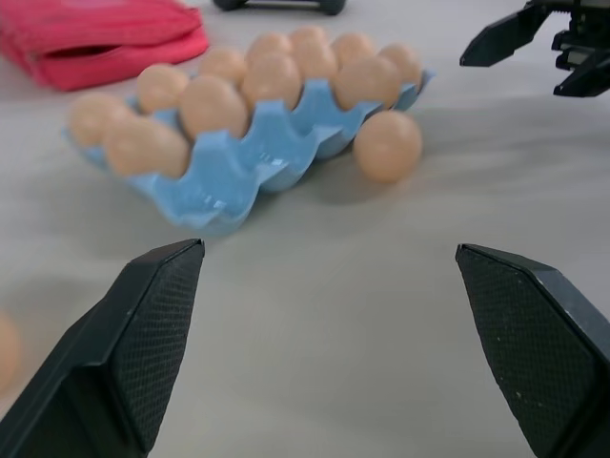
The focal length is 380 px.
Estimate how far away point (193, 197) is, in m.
0.198
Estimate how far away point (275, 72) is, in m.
0.241
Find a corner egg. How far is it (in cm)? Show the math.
Pixel: (211, 107)
Edges: (178, 107), (246, 105)
Span in pixels = √((246 − 178)² + (107 − 105)²) = 68 px
Actual span ≈ 4.1 cm
Depth = focal length × actual span ÷ span in pixels = 380 × 4.1 ÷ 68 = 22.9 cm
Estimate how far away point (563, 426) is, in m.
0.063
